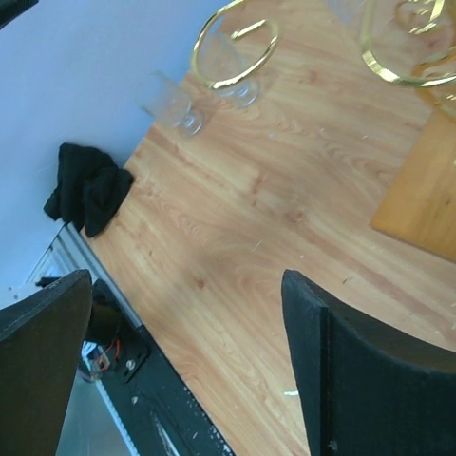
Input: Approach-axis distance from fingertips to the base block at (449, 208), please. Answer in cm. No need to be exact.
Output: Still 20 centimetres.
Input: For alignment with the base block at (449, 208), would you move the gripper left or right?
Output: Right!
